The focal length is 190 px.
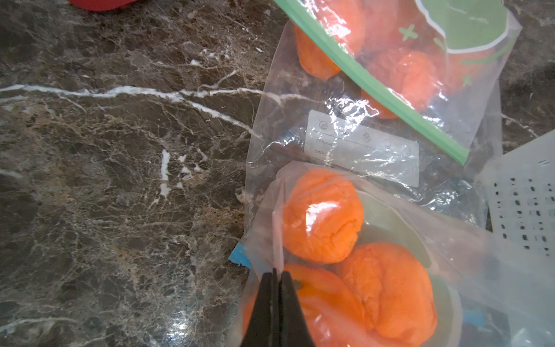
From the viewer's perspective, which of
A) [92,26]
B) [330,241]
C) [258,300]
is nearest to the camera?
[258,300]

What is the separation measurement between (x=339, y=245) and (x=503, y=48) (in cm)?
21.4

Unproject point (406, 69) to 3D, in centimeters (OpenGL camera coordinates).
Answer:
(10.7, 7.9, -15.8)

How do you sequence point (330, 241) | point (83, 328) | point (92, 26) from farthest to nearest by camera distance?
point (92, 26)
point (83, 328)
point (330, 241)

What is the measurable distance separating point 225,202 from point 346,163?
0.118 metres

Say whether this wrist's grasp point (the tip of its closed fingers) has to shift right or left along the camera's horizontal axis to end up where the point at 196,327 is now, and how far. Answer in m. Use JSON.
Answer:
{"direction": "left", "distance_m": 0.063}

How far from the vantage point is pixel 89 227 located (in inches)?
6.01

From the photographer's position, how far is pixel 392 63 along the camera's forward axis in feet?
0.512

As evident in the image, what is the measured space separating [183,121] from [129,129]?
0.148ft

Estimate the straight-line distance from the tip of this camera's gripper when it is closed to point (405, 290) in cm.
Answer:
7.6

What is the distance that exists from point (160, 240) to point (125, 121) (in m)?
0.104

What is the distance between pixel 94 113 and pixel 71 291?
0.438 feet

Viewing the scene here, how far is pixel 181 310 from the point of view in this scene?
15.4 centimetres

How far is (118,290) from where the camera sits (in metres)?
0.149

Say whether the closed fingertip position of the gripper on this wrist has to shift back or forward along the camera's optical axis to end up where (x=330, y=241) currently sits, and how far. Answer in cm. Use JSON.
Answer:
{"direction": "forward", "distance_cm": 1.8}

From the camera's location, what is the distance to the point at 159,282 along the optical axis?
0.155 metres

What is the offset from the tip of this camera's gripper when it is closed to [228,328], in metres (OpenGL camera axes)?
(-0.038, -0.068, -0.062)

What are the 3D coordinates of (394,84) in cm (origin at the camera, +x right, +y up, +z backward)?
(9.7, 6.8, -15.8)

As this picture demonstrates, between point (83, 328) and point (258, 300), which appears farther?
point (83, 328)

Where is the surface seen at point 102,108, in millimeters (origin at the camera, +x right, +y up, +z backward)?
(-153, 53, -171)

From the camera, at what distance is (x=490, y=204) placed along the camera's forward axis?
23.2 cm

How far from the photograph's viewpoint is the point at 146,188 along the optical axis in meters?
0.166

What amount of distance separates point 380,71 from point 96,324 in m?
0.281

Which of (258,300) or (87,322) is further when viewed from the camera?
(87,322)

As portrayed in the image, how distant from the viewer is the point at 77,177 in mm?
158

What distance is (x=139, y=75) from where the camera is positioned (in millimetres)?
183

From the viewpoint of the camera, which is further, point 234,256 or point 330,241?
point 234,256
